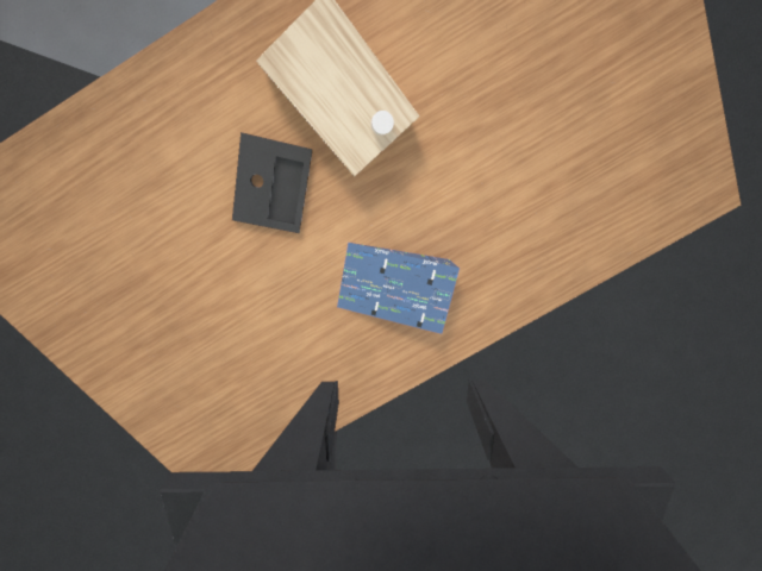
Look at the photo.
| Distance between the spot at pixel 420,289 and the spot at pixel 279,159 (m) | 0.229 metres |
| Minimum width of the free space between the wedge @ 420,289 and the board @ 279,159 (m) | 0.061 metres |
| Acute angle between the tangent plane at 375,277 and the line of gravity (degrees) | 72° |
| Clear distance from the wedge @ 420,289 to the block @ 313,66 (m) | 0.082 metres |
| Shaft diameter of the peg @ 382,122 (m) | 0.021 metres |
